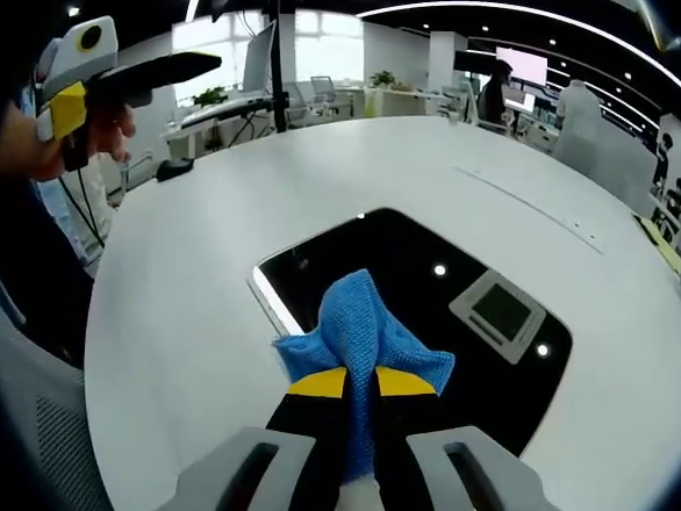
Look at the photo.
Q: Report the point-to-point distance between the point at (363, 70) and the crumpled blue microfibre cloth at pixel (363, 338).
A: 5676 mm.
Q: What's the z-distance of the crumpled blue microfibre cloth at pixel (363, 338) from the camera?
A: 115 mm.
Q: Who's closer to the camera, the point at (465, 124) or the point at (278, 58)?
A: The point at (278, 58).
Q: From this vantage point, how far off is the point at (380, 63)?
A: 4106 mm.
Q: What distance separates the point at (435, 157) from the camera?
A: 419 mm.
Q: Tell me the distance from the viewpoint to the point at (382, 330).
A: 124 mm.
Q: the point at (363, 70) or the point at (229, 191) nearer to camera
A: The point at (229, 191).
